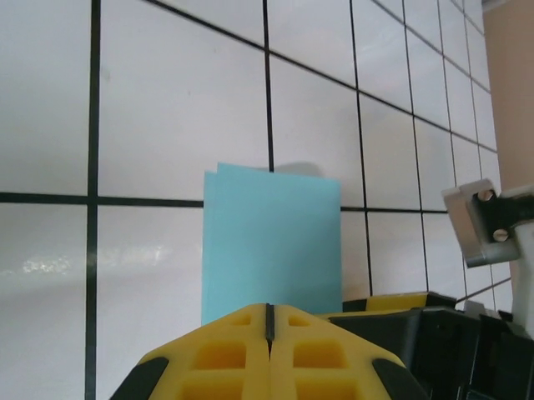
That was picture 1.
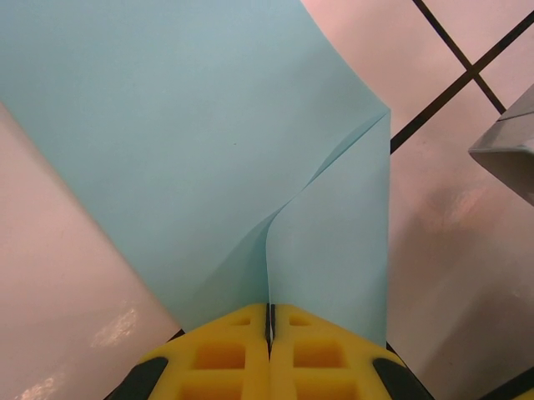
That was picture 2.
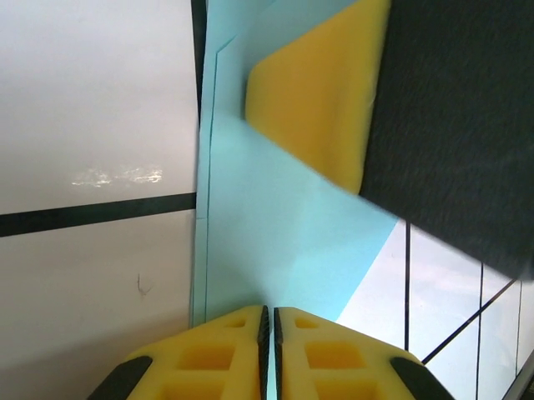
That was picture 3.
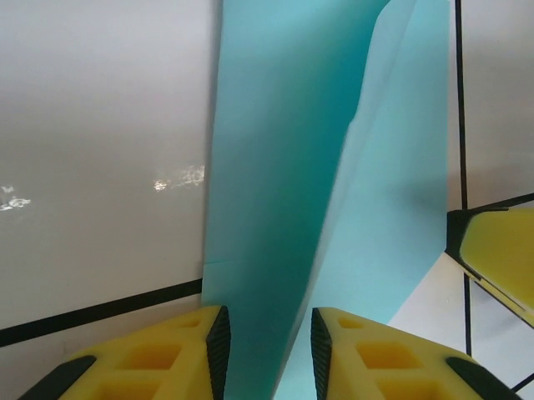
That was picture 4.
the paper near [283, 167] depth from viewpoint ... 98 mm.
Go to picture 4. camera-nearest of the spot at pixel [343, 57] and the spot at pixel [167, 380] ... The spot at pixel [167, 380].
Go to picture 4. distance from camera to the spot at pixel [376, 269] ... 119 mm.
